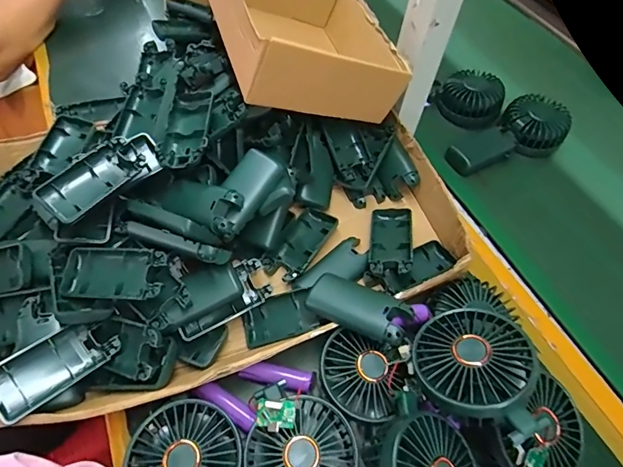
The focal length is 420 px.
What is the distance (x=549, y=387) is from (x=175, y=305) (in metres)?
0.329

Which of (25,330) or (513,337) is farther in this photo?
(25,330)

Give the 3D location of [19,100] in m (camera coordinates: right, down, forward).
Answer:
(-0.545, -0.247, 0.778)

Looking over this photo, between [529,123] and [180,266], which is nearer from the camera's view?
[180,266]

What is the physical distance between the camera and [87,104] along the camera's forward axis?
1.843 feet

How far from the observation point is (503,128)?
0.567 metres

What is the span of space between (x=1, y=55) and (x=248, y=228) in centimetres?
49.8

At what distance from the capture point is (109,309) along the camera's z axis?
0.360 m

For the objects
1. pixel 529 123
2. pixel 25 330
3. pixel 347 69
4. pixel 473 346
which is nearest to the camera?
pixel 473 346

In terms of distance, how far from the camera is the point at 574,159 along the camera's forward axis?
66.0 centimetres

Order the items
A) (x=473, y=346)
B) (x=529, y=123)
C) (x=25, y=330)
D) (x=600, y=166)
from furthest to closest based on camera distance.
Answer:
1. (x=600, y=166)
2. (x=529, y=123)
3. (x=25, y=330)
4. (x=473, y=346)

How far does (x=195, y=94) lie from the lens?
442 mm

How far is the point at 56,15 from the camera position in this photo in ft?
2.288

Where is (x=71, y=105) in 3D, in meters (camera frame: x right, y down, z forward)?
(-0.323, -0.173, 0.562)

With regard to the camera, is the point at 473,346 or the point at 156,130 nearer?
the point at 473,346

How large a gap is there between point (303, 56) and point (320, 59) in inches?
0.72

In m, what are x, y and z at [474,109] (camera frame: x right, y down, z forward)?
(0.228, -0.173, 0.583)

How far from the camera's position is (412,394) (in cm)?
33.5

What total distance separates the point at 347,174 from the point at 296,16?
0.253 m

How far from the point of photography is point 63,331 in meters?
0.354

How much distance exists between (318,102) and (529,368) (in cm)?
31.2

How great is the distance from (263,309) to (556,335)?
0.974 feet

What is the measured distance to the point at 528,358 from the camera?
304mm
